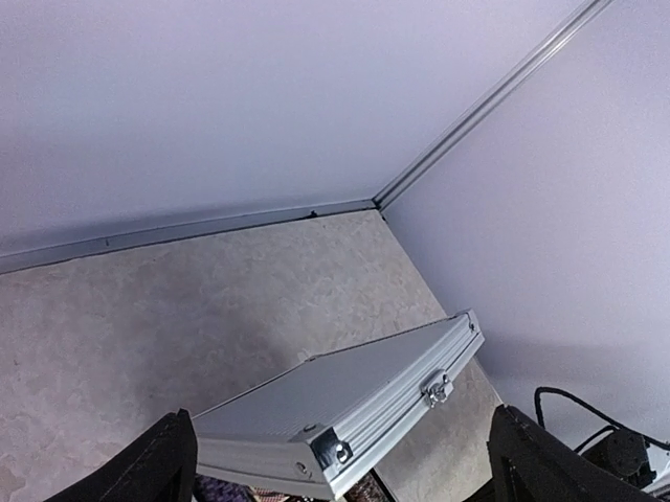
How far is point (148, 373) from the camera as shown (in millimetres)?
326

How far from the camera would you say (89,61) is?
0.193m

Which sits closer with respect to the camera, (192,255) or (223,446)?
(223,446)

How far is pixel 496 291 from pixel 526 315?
3.33 inches

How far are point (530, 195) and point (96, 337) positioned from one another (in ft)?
2.497

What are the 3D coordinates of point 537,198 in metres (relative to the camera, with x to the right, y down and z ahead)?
(0.407, -0.108, 0.669)

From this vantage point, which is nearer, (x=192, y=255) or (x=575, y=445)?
(x=192, y=255)

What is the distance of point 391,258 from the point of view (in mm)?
738

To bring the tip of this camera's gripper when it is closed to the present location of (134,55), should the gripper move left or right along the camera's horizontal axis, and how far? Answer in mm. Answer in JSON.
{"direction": "left", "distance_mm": 148}

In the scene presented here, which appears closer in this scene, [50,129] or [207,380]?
[50,129]

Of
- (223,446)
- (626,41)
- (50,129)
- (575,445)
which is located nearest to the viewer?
(223,446)

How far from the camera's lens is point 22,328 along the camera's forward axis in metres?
0.258

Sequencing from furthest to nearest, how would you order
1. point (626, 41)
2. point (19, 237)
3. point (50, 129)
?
point (626, 41)
point (19, 237)
point (50, 129)

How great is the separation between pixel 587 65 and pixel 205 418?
0.832 meters

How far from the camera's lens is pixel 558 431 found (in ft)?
2.279

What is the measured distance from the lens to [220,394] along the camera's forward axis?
0.363 metres

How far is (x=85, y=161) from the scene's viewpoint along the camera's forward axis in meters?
0.268

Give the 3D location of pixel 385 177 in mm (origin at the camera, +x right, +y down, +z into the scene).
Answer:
(107, -161, 788)

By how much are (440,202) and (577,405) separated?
57.2 cm

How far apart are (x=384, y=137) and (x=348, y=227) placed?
190 mm

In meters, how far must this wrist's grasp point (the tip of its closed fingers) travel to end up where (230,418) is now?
0.169

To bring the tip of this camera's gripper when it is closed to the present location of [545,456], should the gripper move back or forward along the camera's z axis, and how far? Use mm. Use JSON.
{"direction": "back", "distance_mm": 31}

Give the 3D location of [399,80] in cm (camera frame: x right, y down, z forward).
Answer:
(8.5, -23.1, 45.7)

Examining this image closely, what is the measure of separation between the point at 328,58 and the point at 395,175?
49.3 centimetres

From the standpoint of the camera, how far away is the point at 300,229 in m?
0.614

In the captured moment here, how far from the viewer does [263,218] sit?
0.572 metres

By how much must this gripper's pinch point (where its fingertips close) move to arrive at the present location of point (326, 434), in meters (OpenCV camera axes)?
(-0.006, 0.028, 0.051)
